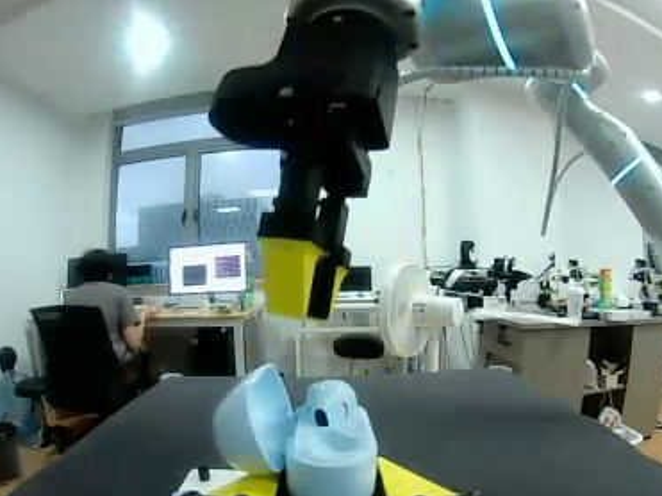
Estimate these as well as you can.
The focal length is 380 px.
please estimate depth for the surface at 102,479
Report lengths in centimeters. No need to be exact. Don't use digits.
twenty-seven centimetres
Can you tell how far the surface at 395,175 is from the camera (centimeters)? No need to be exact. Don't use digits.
two hundred ninety-two centimetres
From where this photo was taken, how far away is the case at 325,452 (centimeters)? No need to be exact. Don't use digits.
nine centimetres
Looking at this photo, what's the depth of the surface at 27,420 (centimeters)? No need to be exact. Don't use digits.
one hundred forty-four centimetres
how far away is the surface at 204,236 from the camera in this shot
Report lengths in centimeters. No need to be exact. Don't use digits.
three hundred six centimetres
